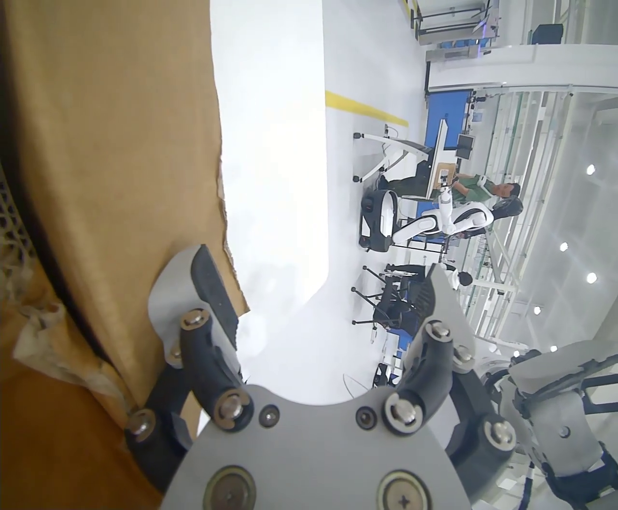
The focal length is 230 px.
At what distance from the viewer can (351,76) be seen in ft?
6.394

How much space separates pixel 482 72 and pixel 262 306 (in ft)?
19.857

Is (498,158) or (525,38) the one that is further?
(498,158)

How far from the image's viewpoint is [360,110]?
7.270ft

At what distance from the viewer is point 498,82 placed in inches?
156.72

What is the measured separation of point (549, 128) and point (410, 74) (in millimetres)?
3435

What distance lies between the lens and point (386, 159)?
2.806 metres

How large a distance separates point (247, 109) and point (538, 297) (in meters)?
7.203

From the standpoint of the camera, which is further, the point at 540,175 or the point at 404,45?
the point at 540,175

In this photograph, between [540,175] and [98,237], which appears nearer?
[98,237]

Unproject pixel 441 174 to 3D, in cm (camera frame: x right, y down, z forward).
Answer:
(116.1, -74.8, 210.7)

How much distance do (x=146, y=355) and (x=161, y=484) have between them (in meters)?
0.042

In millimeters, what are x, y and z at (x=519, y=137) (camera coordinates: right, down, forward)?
(4400, -2543, 4679)

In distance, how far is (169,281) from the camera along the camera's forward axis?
0.086 meters

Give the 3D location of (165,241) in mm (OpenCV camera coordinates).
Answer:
(-62, -5, 93)

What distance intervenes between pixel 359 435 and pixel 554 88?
6.223m

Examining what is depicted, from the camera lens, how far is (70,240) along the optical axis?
0.212ft

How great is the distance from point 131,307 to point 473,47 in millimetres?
6130

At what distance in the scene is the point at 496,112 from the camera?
466.5cm

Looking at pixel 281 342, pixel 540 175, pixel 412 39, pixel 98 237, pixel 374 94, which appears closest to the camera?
pixel 98 237

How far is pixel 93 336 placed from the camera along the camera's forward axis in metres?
0.072

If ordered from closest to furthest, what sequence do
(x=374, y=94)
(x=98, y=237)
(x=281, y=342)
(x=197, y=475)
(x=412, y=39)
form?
1. (x=197, y=475)
2. (x=98, y=237)
3. (x=281, y=342)
4. (x=374, y=94)
5. (x=412, y=39)

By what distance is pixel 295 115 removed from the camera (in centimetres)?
36.2
